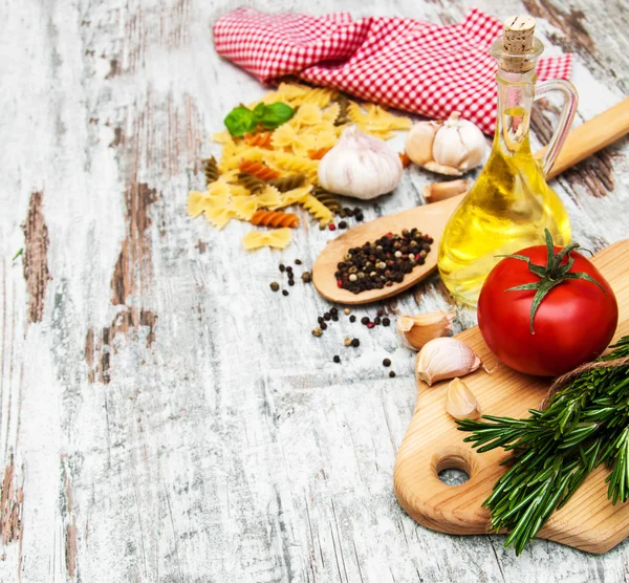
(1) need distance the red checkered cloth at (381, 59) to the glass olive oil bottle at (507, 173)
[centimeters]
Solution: ~27.8 cm
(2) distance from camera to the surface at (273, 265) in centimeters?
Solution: Approximately 85.8 cm.
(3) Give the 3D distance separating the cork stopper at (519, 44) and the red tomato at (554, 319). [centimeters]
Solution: roughly 15.8 cm
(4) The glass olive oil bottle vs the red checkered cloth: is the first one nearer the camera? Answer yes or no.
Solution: yes
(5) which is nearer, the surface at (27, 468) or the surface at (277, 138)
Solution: The surface at (27, 468), it seems.
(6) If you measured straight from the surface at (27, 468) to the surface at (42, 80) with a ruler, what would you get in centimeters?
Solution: Around 47.3 cm, point to point.
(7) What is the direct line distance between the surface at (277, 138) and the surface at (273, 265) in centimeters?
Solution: approx 13.3 cm
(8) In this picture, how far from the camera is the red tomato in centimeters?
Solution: Somewhere near 67.9 cm.
